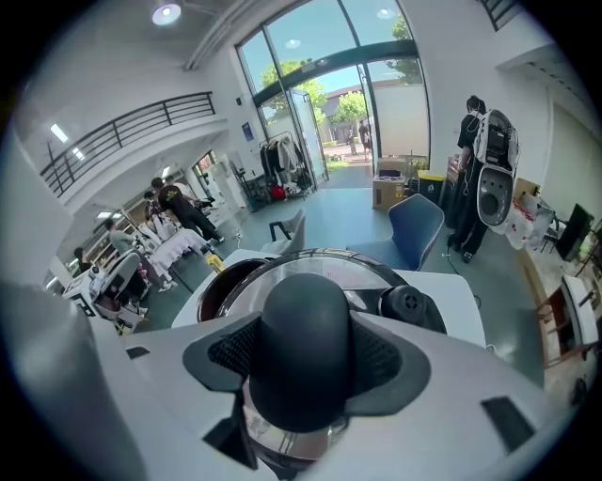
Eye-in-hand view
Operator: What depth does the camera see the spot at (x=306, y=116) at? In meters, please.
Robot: ~2.96 metres.
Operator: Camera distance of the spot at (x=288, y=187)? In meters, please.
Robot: ~3.84 metres.
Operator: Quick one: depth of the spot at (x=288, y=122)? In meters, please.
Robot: ~2.98 metres.
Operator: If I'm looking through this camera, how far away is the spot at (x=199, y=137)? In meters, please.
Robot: ~3.04 metres.
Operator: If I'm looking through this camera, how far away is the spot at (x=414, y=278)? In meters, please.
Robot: ~0.48 metres.
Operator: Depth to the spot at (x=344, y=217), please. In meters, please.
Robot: ~2.49 metres.
